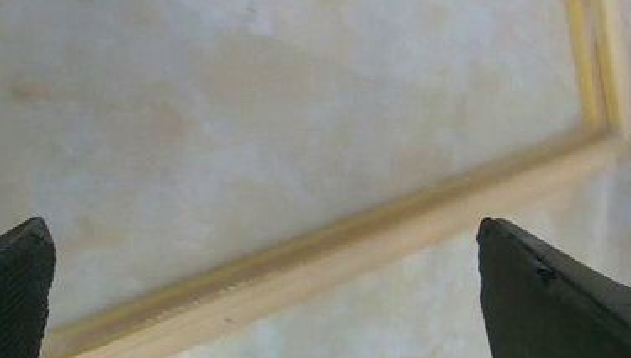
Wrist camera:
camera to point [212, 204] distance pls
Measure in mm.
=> 309
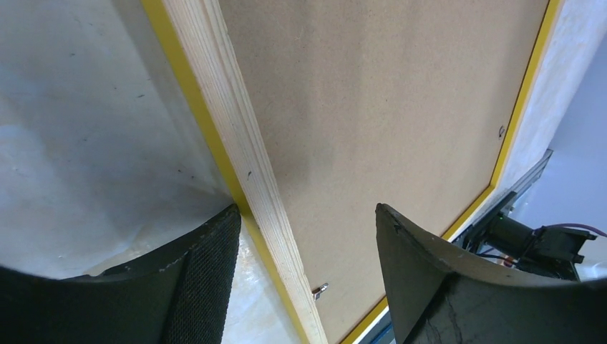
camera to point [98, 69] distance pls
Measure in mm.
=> 91
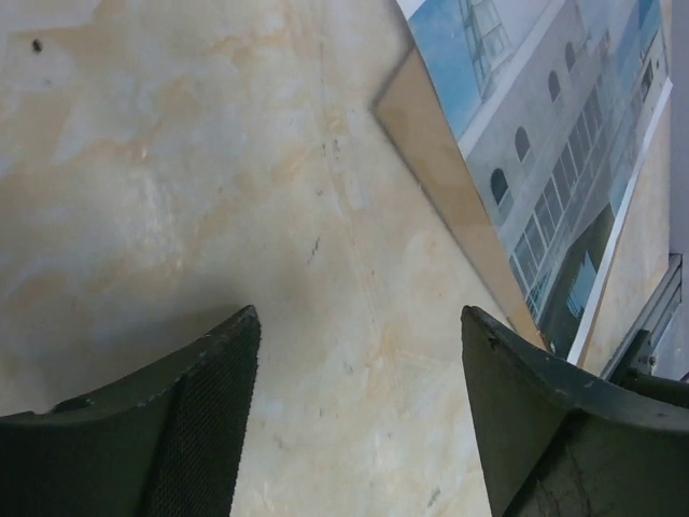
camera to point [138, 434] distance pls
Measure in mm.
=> 69
